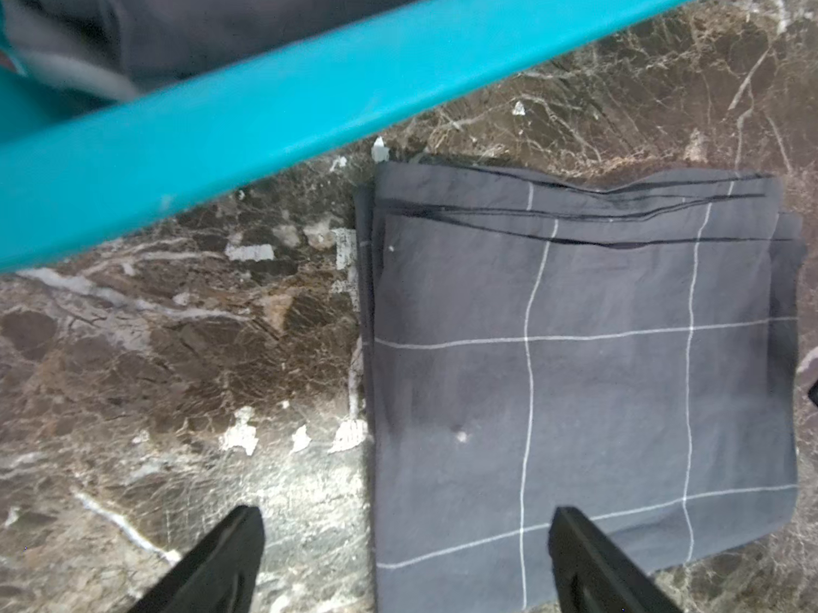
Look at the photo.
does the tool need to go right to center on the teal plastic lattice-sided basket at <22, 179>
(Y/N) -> N
